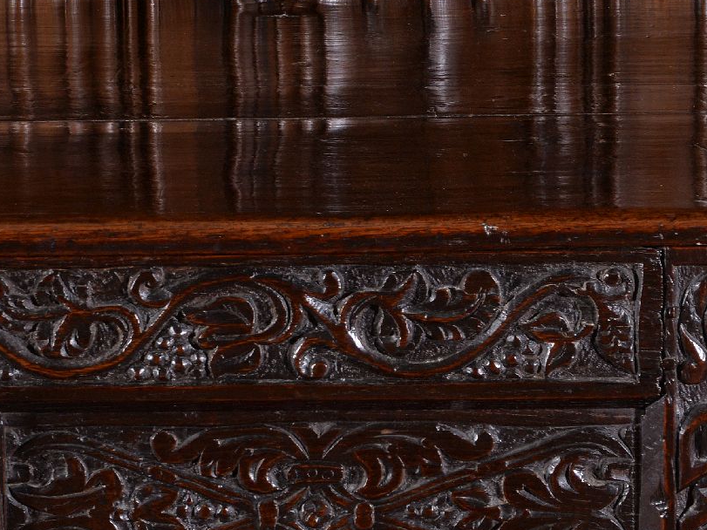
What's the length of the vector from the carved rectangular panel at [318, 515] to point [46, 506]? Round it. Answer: I'd say 19 cm.
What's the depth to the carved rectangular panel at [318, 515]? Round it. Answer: Maybe 146 cm.
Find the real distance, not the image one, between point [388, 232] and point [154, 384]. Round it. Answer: About 20 cm, straight-line.
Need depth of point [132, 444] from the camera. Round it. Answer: Depth: 144 cm.
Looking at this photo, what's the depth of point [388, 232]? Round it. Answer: I'd estimate 134 cm.
